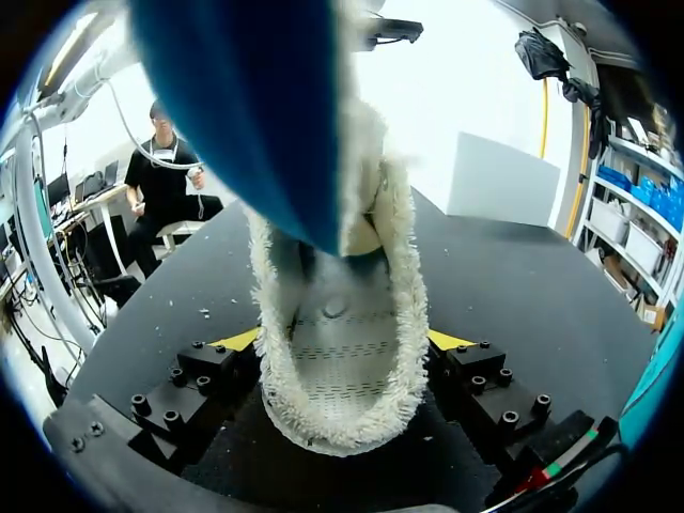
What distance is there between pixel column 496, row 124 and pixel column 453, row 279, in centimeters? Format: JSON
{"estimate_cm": 122.5}
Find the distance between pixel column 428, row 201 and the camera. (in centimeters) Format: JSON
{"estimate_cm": 40.4}
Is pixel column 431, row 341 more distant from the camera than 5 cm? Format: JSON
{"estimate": true}
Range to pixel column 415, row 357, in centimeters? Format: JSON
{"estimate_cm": 7.4}
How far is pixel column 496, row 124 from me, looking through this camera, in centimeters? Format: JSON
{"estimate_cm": 86.2}
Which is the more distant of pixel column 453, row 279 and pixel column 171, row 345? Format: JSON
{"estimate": "pixel column 453, row 279"}
